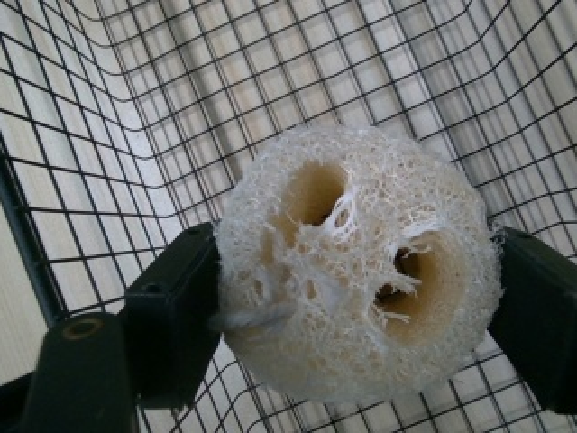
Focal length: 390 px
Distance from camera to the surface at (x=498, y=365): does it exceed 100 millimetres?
Yes

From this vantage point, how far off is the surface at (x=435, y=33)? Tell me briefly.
It's 158 millimetres away.

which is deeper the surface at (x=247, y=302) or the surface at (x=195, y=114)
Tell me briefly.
The surface at (x=195, y=114) is deeper.

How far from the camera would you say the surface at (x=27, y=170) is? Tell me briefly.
Around 179 millimetres.

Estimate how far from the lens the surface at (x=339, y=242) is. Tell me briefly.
Around 70 millimetres.

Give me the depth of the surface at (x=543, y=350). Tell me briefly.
Roughly 66 millimetres from the viewpoint.

